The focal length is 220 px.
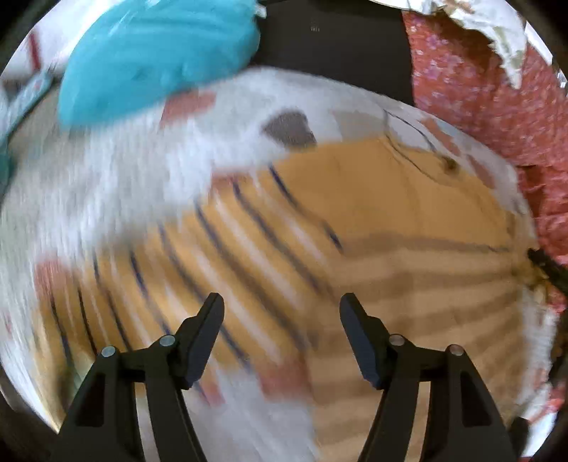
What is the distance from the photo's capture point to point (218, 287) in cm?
17.4

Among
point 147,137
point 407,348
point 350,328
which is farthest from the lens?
point 147,137

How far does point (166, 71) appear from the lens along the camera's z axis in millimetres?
209

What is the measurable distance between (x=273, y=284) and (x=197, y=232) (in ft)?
0.280

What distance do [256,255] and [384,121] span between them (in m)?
0.302

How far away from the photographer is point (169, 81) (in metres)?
0.228

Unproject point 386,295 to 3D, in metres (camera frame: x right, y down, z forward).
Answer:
(0.087, 0.048, 0.165)

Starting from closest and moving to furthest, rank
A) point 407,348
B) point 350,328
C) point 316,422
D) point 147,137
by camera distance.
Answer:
point 407,348 < point 350,328 < point 316,422 < point 147,137

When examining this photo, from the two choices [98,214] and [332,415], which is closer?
[332,415]

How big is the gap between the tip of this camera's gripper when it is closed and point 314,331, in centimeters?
5.9

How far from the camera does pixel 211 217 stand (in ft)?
0.662

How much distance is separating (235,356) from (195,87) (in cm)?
37.3

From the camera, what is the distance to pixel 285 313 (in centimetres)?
17.0

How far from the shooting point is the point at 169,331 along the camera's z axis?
153 millimetres

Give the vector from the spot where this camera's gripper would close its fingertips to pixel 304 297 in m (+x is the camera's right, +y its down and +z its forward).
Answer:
(0.019, 0.014, 0.044)

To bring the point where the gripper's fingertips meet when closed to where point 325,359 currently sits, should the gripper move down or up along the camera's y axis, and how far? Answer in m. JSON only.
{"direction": "down", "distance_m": 0.064}

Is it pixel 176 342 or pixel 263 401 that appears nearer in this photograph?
pixel 176 342

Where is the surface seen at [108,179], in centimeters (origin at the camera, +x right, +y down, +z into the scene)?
(-21.7, -7.4, 20.2)

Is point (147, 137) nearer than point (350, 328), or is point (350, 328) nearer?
point (350, 328)

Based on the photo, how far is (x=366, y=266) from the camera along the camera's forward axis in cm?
17.9

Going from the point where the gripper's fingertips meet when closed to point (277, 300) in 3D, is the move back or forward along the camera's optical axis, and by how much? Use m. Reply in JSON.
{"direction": "forward", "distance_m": 0.044}

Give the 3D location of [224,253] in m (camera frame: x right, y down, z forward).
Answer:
(-0.051, 0.013, 0.188)

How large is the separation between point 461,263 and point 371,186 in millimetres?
135

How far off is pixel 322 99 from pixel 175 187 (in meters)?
0.260

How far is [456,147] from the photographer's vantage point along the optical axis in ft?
1.026

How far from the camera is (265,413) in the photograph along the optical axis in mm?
134

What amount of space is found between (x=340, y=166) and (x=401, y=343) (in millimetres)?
185
